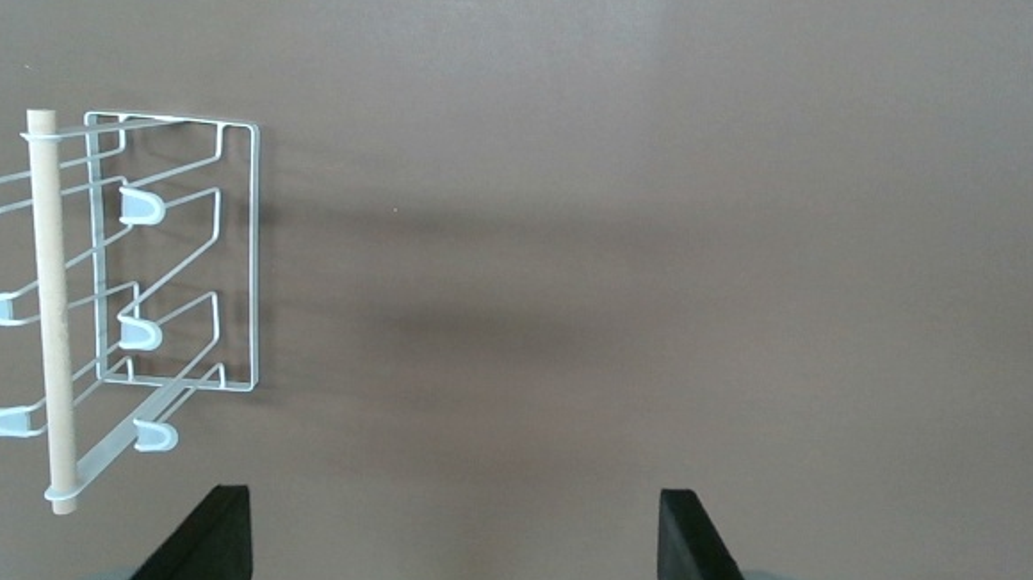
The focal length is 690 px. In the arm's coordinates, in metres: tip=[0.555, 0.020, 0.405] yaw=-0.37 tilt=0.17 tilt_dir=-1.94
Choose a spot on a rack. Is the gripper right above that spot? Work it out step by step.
Rack: at (134, 330)
Spot straight below the gripper: (489, 185)
Gap right in the image ≈ -0.215 m
Gap up in the image ≈ -0.056 m
Image right, in the arm's axes = (cos(yaw), sin(yaw)) = (cos(-0.37), sin(-0.37)) = (0.932, -0.362)
Image up, in the arm's axes = (-sin(yaw), cos(yaw)) = (0.362, 0.932)
Move = gap right × image right + gap up × image up = -0.215 × (0.932, -0.362) + (-0.056) × (0.362, 0.932) = (-0.221, 0.026) m
Target = tip + move = (0.555, 0.020) + (-0.221, 0.026) = (0.334, 0.046) m
Distance to move = √((-0.221)² + 0.026²) = 0.223 m
Lined up (within 0.02 m)? 0.223 ≥ 0.02, so no
